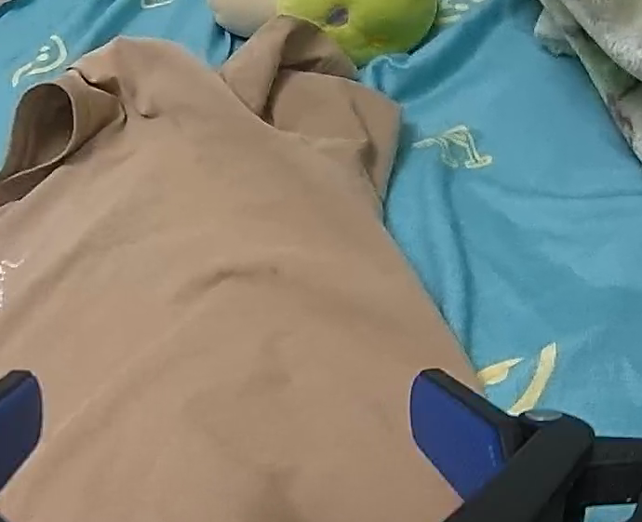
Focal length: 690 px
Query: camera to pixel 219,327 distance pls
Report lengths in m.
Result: 0.32m
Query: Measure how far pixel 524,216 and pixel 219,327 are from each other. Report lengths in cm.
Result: 17cm
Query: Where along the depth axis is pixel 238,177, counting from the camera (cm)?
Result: 38cm
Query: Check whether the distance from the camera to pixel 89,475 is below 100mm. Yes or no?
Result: no
